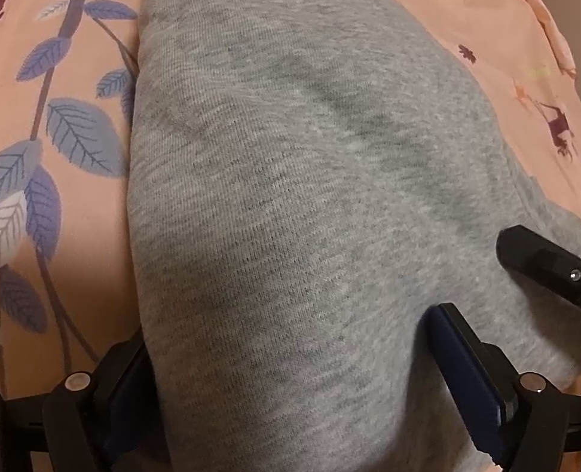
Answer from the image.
[INFO] camera range to the small grey knit garment at pixel column 300, row 171: 9.1 cm
[INFO] lens-to-spot at column 22, row 192 distance: 10.0 cm
[INFO] the spot at column 79, row 278 camera distance: 10.2 cm
